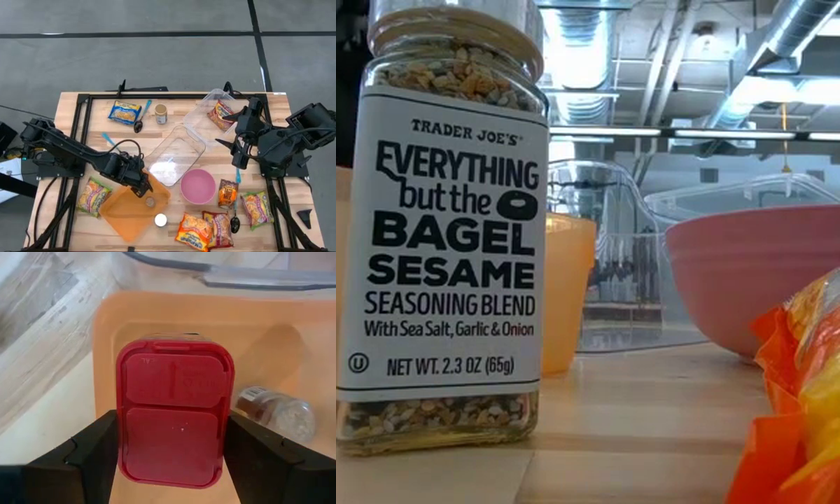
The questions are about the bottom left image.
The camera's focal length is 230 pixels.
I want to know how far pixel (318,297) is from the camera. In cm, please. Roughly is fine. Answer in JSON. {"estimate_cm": 21}
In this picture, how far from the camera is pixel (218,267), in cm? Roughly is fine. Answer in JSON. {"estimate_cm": 19}
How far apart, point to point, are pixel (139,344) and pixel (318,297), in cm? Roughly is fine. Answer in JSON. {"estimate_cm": 19}
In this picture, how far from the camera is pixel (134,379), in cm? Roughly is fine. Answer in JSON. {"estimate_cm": 9}
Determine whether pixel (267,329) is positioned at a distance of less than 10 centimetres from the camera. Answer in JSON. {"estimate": false}
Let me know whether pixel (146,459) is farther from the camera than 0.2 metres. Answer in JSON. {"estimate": false}
